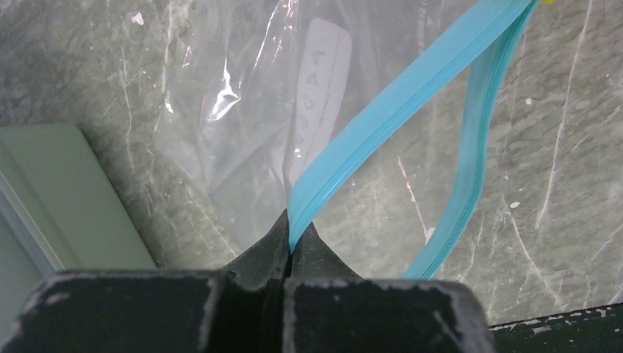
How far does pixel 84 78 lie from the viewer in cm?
33.2

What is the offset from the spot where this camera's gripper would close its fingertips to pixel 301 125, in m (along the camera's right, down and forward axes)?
(-0.003, -0.069, 0.158)

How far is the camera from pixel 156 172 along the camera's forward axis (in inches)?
13.96

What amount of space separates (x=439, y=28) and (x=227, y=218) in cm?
28.0

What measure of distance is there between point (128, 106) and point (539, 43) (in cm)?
38.6

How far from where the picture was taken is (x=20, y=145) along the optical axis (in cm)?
27.7

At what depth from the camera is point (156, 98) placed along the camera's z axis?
0.325m

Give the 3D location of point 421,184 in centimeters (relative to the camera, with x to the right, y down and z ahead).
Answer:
(10.7, 0.6, 30.5)

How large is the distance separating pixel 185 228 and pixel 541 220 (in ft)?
1.225

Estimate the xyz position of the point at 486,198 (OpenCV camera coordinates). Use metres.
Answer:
(0.167, 0.019, 0.299)

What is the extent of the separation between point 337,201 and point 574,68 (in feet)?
0.748

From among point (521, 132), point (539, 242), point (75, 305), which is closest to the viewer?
point (75, 305)

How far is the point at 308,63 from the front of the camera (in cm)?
28.8

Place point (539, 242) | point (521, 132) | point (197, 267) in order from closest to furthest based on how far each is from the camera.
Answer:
point (521, 132) < point (539, 242) < point (197, 267)

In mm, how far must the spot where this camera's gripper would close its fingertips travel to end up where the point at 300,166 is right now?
175

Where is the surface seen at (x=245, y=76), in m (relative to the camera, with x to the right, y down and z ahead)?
(-0.063, -0.097, 0.302)

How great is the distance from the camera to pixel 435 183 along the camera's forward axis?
11.91 inches

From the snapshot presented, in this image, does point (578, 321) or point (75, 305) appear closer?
point (75, 305)

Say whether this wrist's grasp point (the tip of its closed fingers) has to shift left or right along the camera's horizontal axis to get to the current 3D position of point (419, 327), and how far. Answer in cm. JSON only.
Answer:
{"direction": "right", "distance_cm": 1.7}

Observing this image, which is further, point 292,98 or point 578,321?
point 578,321

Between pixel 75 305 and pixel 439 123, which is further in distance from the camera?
pixel 439 123

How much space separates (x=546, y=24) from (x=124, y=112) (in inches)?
15.69

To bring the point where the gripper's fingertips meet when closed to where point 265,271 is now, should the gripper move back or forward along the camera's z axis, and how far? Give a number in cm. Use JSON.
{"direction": "back", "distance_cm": 7.1}

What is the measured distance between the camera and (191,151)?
33.8 cm

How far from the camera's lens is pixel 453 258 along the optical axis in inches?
12.78

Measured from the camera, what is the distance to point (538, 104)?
26.5 centimetres

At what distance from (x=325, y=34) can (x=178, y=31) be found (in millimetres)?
141
